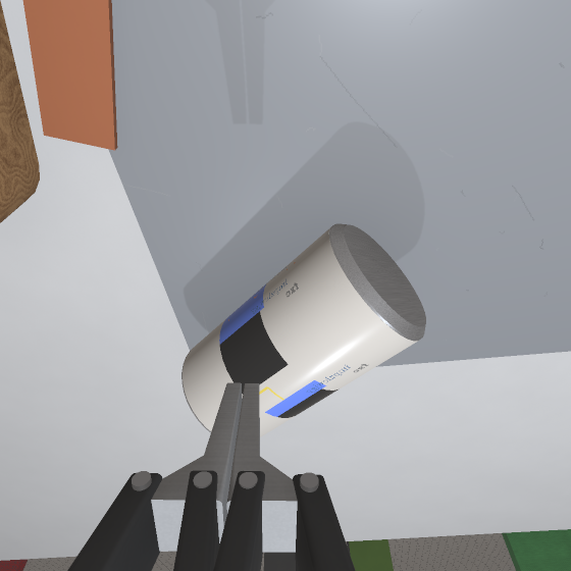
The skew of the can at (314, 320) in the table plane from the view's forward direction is 43 deg.
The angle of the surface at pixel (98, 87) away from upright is 90 deg.
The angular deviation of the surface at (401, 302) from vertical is 0 deg.
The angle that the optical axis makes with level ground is 52 deg.
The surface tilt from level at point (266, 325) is 60 deg.
